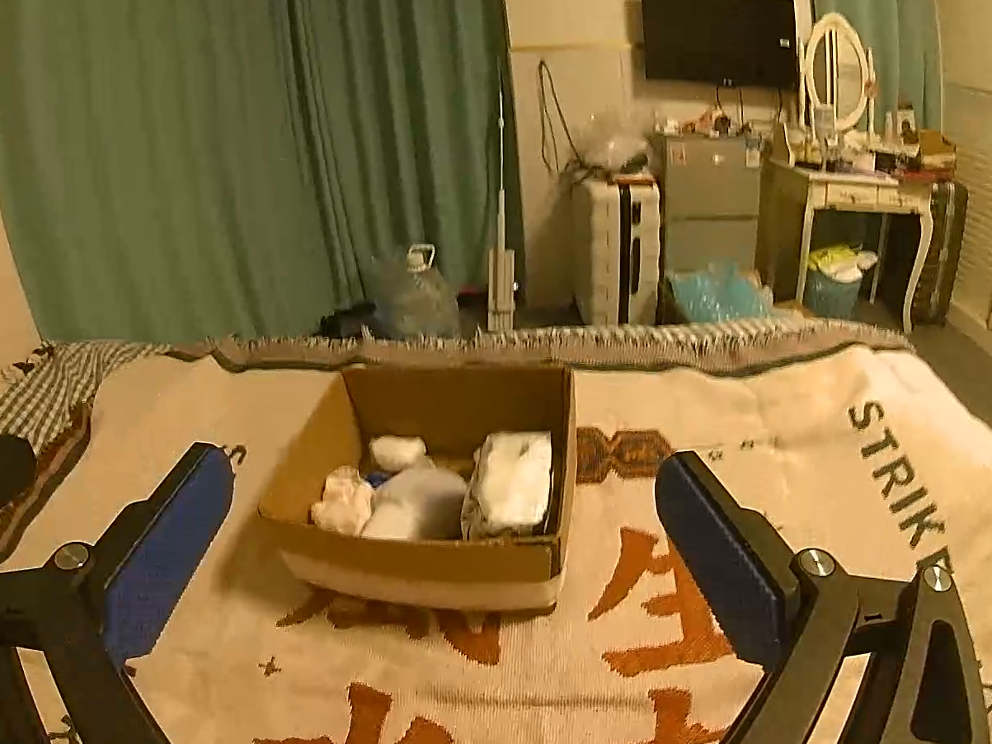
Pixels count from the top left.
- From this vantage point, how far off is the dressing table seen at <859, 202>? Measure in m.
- 1.450 m
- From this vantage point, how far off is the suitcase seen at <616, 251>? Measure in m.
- 1.736 m
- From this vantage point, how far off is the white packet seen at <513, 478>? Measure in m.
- 0.313 m
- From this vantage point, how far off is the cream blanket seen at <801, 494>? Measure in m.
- 0.364 m
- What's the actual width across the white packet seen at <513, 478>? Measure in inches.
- 2.1 in
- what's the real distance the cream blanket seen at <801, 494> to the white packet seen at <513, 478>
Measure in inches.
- 11.9 in
